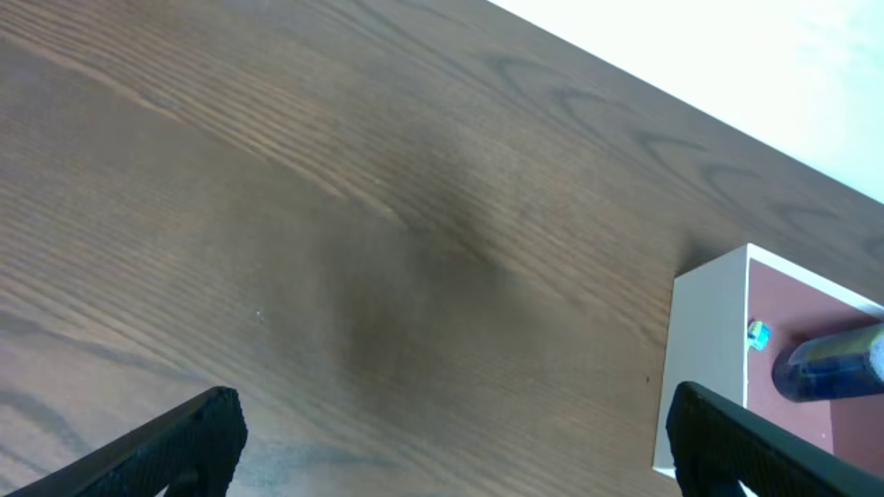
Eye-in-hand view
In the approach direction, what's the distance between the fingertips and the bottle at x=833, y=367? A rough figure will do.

22 cm

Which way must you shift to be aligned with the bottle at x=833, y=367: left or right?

right

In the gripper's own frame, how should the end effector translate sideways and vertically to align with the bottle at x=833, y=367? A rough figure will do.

right: 32 cm, then down: 18 cm

